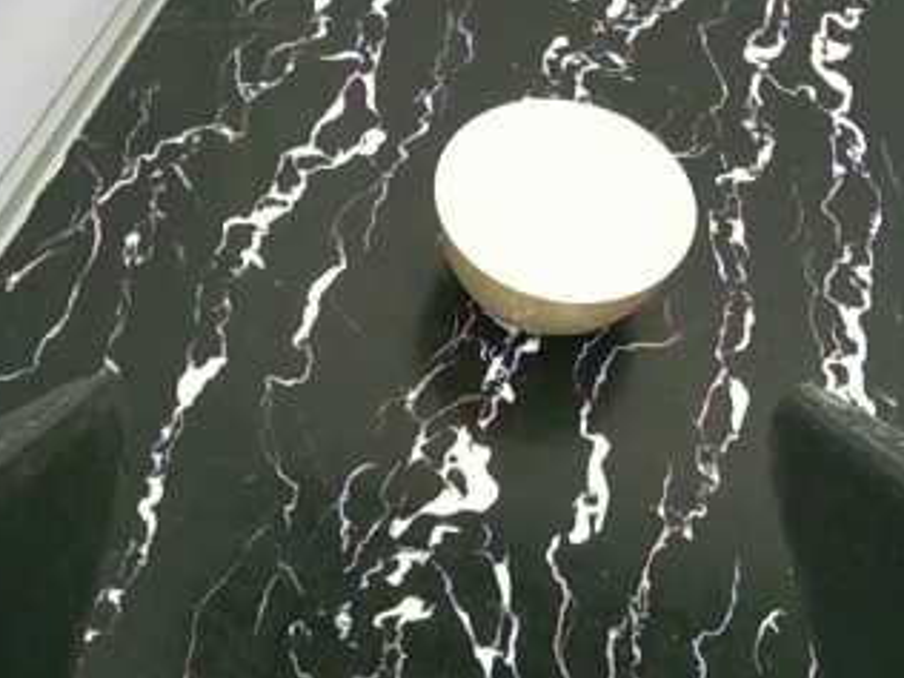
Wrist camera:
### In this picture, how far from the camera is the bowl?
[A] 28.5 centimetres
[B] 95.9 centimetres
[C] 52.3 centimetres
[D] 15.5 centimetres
C

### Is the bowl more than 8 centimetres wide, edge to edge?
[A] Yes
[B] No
A

